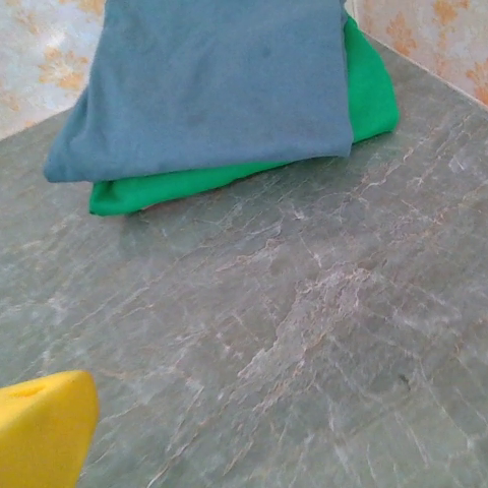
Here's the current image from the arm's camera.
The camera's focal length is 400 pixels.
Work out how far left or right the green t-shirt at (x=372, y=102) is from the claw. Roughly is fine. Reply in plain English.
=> Approximately 2 in right.
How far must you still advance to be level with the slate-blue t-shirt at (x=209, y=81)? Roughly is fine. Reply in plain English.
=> 10 in forward.
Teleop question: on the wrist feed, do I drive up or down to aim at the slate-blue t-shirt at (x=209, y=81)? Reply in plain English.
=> Up, in the image.
